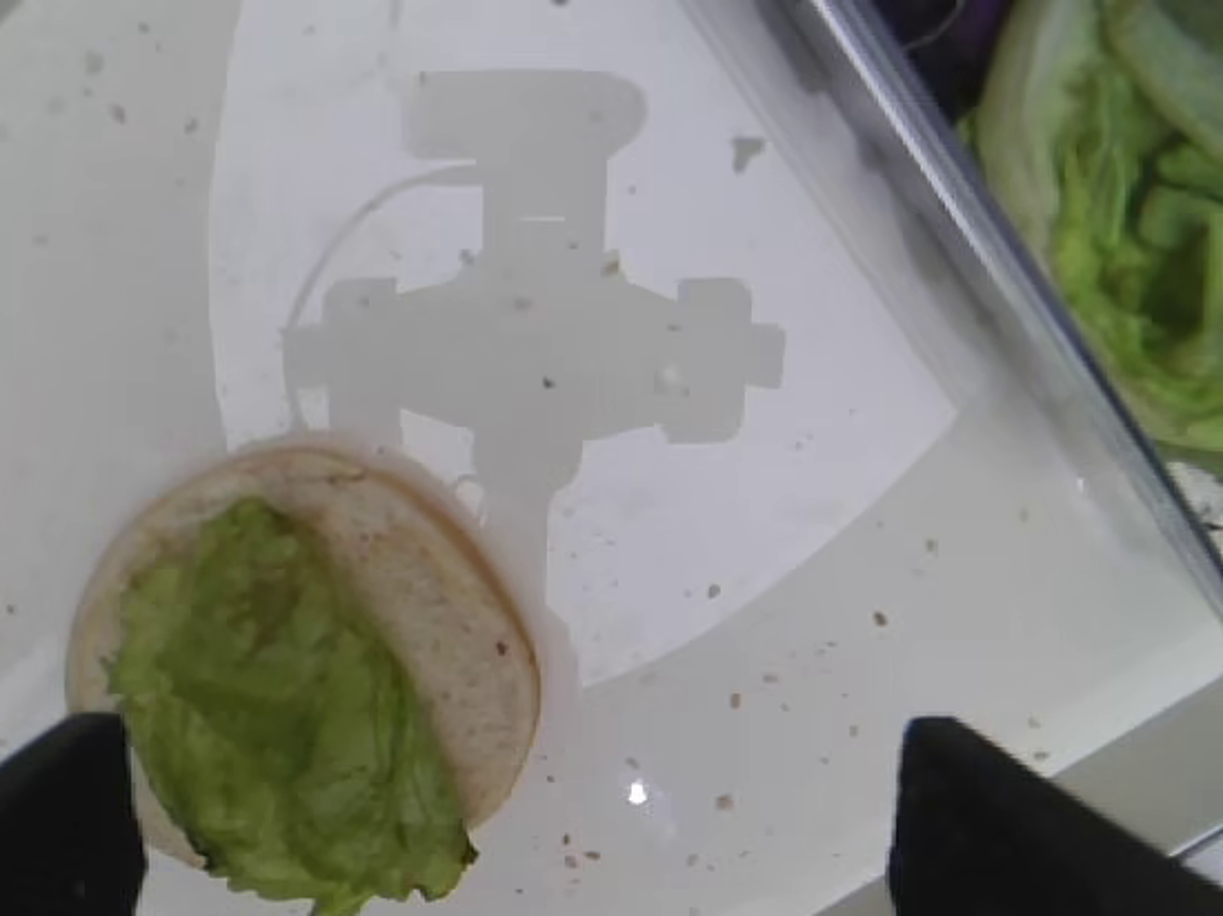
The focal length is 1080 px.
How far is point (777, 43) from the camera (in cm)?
18.1
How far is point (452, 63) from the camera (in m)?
0.183
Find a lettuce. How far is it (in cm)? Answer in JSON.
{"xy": [281, 732], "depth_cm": 19.7}
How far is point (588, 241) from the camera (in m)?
0.192
